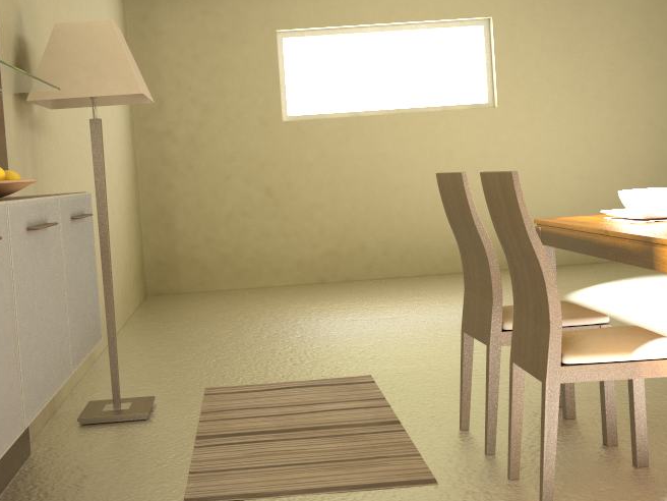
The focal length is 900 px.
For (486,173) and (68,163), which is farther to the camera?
(68,163)

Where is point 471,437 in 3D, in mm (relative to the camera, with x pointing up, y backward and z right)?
(-712, -3530, 525)

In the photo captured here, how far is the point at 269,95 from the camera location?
8.29m

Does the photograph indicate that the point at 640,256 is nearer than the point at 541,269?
No

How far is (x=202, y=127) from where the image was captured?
27.1 ft

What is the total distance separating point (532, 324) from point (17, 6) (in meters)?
2.68

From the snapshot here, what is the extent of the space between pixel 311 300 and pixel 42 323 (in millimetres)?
4997

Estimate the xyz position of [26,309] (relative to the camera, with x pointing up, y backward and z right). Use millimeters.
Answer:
(-151, -2293, -790)

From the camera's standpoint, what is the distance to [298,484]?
3.10 m

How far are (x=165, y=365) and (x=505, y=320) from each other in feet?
8.19

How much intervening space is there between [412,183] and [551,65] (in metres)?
1.72

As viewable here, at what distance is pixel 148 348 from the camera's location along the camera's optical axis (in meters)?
5.73

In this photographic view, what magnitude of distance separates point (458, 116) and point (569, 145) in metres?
1.10

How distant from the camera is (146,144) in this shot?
8.21 metres

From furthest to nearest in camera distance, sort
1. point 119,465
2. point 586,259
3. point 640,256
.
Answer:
1. point 586,259
2. point 119,465
3. point 640,256

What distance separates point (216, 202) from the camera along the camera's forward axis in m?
8.32

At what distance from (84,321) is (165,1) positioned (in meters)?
5.68

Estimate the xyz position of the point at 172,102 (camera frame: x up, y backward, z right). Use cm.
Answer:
(137, -821, -149)

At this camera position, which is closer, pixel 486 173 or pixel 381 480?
pixel 486 173

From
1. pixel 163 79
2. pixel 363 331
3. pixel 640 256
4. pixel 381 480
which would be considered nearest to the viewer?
pixel 640 256

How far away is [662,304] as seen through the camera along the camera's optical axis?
6.23 m

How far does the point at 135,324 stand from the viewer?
6.74 meters

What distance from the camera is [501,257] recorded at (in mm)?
8637
